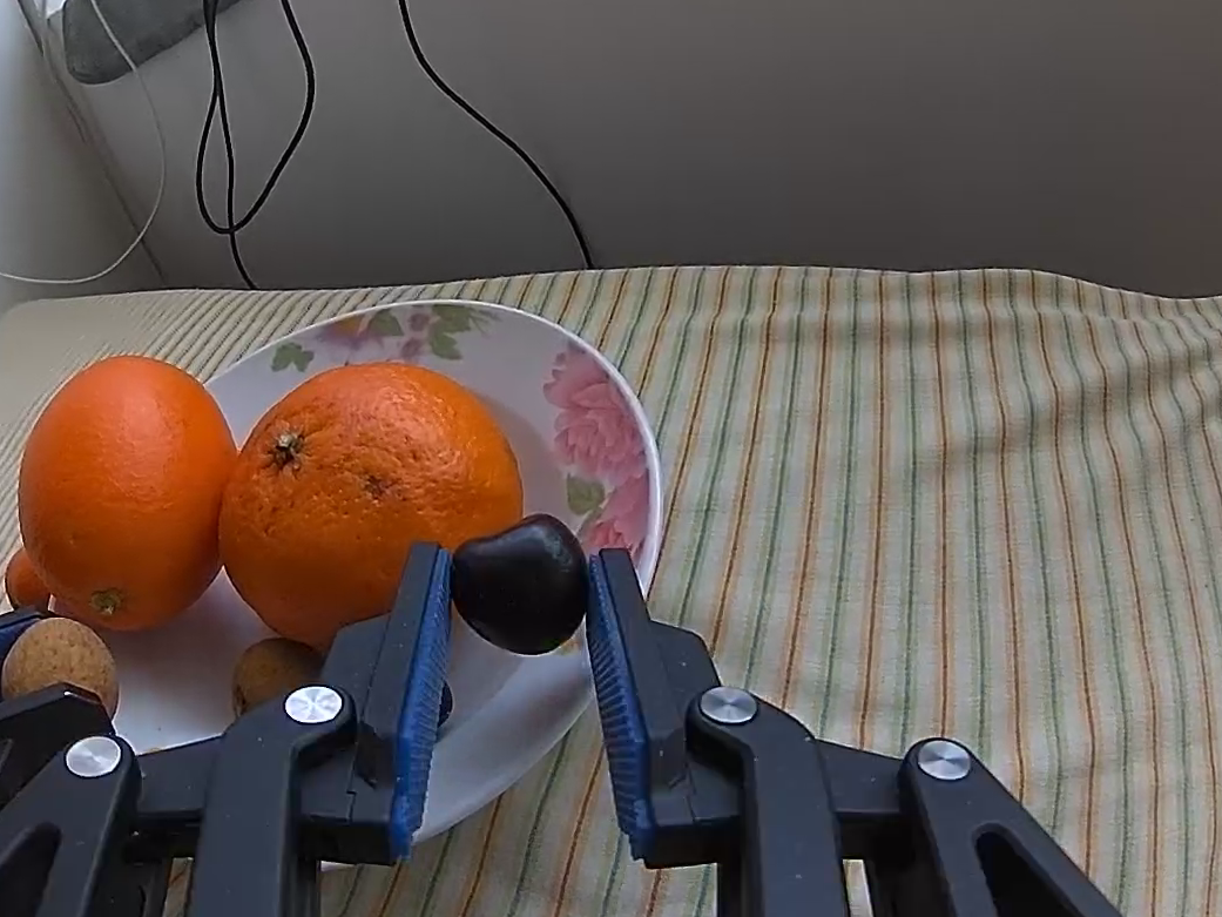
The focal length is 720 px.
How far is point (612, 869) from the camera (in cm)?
12.2
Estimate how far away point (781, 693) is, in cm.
14.2
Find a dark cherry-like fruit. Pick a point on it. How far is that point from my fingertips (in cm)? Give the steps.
Where the fingertips would meet: pixel (516, 583), depth ≈ 12.9 cm
Dark cherry-like fruit: pixel (520, 590), depth ≈ 11.3 cm
Forward = object depth - fingertip depth = 11.3 - 12.9 = -1.6 cm
Right of the fingertips ≈ 0.1 cm
Down from the fingertips ≈ -0.4 cm
Distance = √(forward² + right² + down²) = √((-1.6)² + 0.1² + (-0.4)²) = 1.7 cm
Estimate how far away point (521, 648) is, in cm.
11.6
